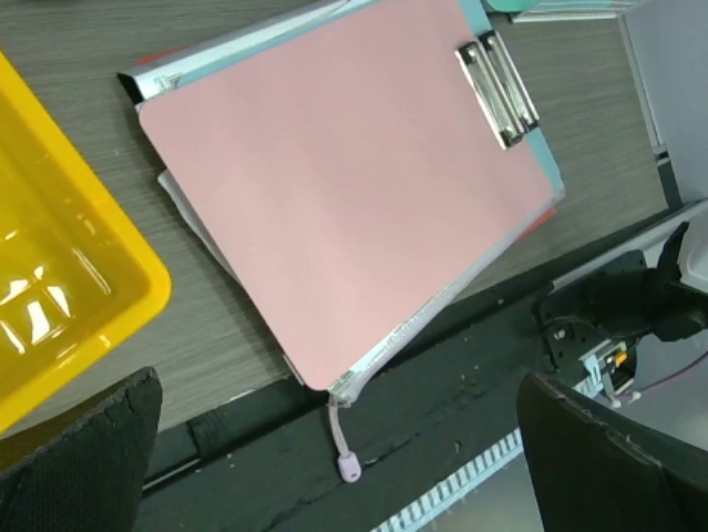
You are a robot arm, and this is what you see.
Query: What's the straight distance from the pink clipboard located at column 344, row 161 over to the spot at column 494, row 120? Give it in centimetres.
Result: 16.5 centimetres
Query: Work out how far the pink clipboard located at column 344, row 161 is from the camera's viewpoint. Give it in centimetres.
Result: 45.2 centimetres
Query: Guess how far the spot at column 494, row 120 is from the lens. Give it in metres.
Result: 0.538 metres
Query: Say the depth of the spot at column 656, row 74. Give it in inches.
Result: 32.5 inches
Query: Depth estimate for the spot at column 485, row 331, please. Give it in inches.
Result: 21.4 inches
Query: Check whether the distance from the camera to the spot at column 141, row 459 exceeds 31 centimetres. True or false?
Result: false
